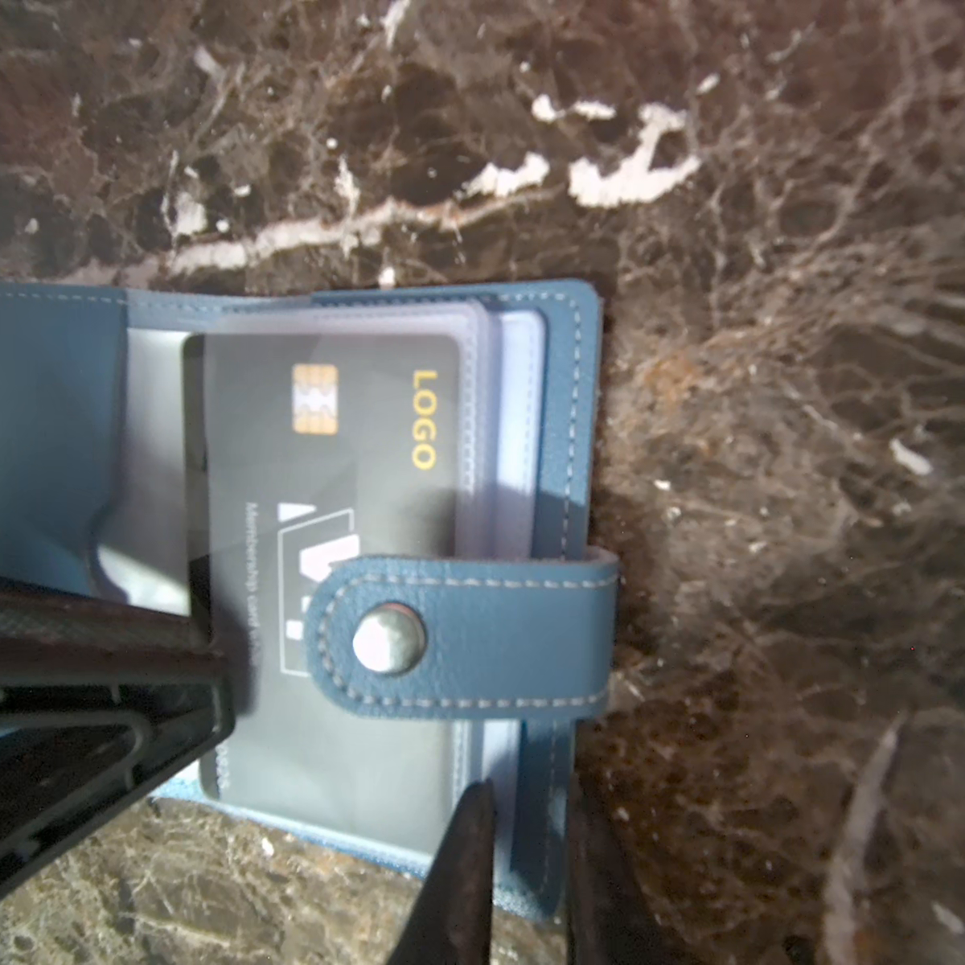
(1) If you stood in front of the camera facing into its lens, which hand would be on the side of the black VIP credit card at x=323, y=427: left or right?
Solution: Right
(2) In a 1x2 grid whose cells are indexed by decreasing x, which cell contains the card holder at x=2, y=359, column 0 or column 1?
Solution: Column 1
